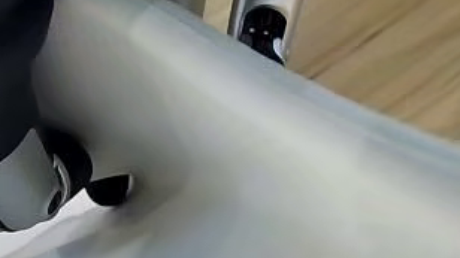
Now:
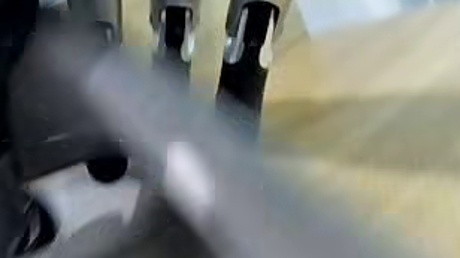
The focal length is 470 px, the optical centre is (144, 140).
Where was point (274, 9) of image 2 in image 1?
on the gripper
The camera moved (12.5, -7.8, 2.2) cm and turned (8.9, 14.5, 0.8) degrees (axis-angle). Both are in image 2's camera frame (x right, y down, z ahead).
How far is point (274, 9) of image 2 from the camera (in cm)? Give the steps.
Match in image 1: it moves with the camera, so can't triangulate
Depth ≈ 12.1 cm
